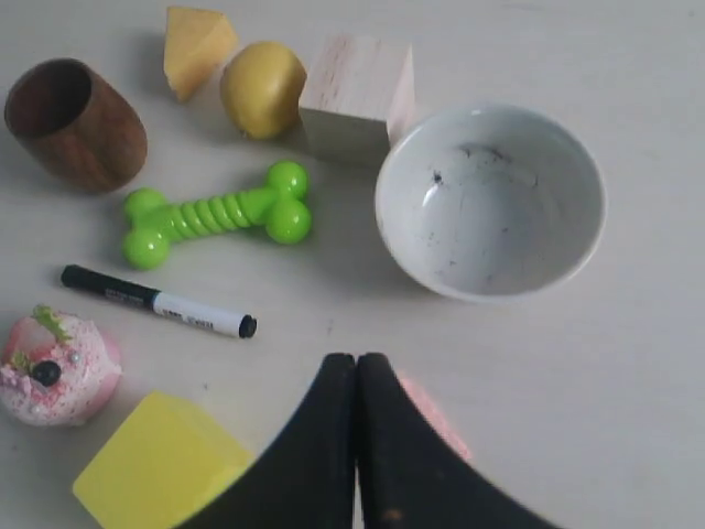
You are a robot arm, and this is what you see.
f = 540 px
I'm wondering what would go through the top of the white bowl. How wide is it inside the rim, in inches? 4.7
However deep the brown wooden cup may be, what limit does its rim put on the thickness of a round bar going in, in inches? 2.5
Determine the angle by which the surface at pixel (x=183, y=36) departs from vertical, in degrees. 86
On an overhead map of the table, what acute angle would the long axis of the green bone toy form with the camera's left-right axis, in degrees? 6
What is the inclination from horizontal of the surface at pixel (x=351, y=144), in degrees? 88
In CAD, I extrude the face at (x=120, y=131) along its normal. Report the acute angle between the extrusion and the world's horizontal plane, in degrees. 4
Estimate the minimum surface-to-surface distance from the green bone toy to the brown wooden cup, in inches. 1.0
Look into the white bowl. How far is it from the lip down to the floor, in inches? 1.9
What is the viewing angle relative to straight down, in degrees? 23
